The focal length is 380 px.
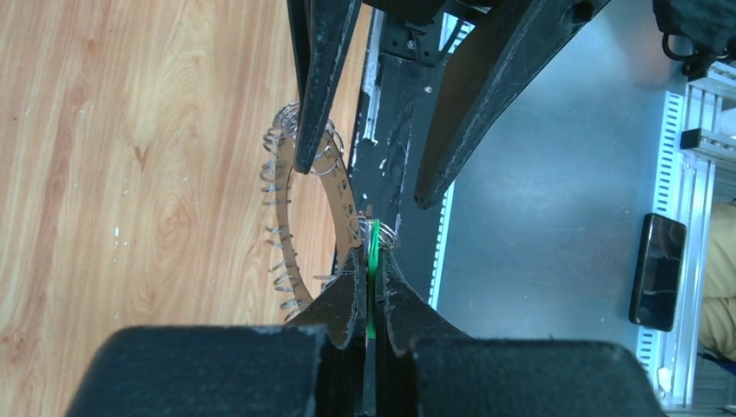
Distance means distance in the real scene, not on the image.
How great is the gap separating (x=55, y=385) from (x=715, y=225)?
0.987m

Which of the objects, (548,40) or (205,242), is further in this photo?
(205,242)

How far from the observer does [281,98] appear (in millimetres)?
398

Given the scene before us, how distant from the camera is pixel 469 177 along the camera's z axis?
1.515 feet

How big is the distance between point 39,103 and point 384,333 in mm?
417

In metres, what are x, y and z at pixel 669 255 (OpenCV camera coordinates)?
(0.439, 0.065, 0.552)

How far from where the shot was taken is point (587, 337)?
51.7 centimetres

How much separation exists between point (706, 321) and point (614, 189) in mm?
440

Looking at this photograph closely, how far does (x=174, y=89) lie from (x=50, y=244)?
181 millimetres

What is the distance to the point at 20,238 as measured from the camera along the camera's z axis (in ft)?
1.079

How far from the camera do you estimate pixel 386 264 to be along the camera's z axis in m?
0.126

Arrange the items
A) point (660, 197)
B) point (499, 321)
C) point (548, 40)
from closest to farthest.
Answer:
point (548, 40), point (499, 321), point (660, 197)

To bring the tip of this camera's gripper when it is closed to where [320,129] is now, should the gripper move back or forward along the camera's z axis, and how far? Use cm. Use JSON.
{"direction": "back", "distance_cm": 2.5}

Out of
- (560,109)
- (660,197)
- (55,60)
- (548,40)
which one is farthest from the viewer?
(660,197)

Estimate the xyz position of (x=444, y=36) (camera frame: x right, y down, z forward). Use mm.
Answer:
(85, -214, 453)

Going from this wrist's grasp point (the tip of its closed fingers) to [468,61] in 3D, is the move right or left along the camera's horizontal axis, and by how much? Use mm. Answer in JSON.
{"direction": "right", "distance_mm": 36}

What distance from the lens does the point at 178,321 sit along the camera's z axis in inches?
14.44

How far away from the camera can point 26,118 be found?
0.331 m

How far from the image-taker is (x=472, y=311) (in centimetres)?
46.2

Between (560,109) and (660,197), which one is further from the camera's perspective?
(660,197)

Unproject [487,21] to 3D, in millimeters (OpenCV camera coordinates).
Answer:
(40, -68, 133)

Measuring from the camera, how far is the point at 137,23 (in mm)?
358

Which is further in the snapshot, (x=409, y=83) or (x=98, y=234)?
(x=409, y=83)

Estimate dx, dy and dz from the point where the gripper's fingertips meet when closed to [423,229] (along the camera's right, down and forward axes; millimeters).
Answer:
(58, 3, 293)

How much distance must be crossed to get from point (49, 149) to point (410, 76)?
36.8 centimetres

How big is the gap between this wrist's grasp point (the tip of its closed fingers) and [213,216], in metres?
0.280

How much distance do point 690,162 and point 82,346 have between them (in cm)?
82.9
